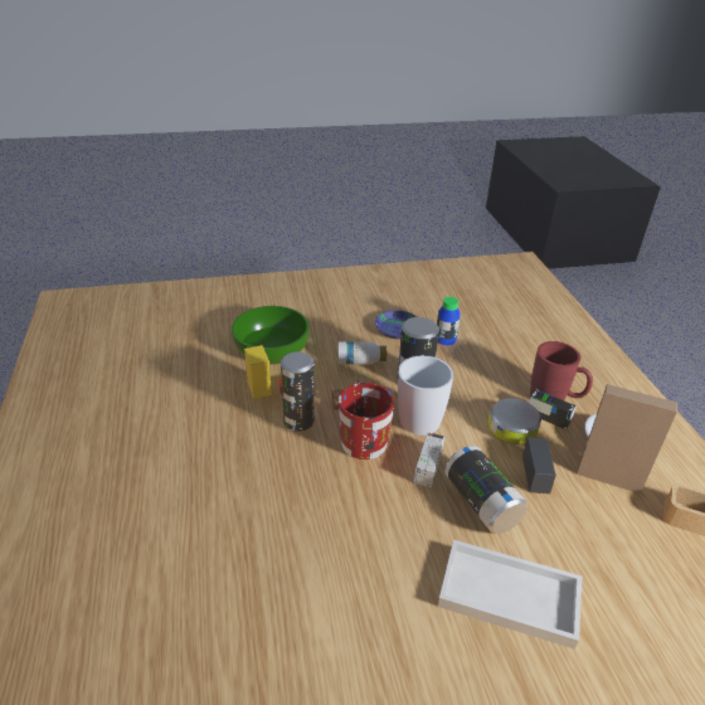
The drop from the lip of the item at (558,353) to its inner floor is 3.6 inches.
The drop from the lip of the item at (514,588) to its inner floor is 0.6 inches.
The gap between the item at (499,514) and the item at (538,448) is 1.8 inches.
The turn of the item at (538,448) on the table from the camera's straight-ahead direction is 3°.
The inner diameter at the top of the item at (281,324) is 5.5 inches.
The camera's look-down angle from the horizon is 37°.
